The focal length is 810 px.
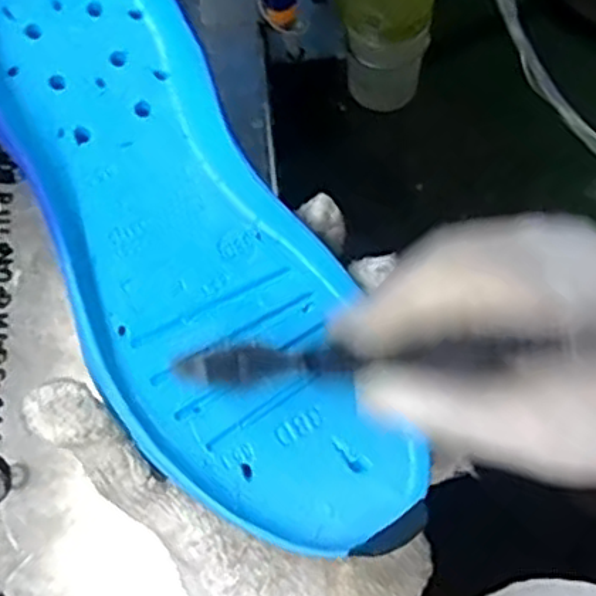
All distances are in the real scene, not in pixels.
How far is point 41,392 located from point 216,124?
4.41 inches

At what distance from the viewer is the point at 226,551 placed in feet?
0.955

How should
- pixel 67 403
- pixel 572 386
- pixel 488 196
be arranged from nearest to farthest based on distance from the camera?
pixel 572 386, pixel 67 403, pixel 488 196

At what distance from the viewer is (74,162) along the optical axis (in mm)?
293

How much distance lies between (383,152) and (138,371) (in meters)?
0.960

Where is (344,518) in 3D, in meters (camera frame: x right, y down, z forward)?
(0.016, 0.076, 0.287)

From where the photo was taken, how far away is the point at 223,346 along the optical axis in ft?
0.981

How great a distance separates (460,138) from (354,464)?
96.9 cm

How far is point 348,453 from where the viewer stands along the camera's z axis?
0.972 feet

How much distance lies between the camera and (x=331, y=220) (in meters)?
0.319

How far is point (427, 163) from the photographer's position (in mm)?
1201

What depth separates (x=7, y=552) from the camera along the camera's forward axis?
0.495 meters

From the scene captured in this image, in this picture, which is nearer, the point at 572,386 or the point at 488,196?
the point at 572,386

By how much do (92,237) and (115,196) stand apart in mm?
17

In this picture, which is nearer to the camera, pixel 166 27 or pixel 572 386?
pixel 572 386

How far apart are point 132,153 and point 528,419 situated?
16.7 cm

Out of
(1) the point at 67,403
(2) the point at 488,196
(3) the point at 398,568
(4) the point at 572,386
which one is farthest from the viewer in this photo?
(2) the point at 488,196

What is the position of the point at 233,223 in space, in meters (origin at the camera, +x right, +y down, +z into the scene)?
(-0.024, -0.028, 0.306)

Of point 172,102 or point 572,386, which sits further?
point 172,102

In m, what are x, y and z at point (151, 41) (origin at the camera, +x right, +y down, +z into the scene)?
(-0.056, -0.098, 0.304)

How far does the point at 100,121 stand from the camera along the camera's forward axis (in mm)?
298

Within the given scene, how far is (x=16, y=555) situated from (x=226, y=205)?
11.86 inches

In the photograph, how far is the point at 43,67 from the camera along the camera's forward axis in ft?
0.968
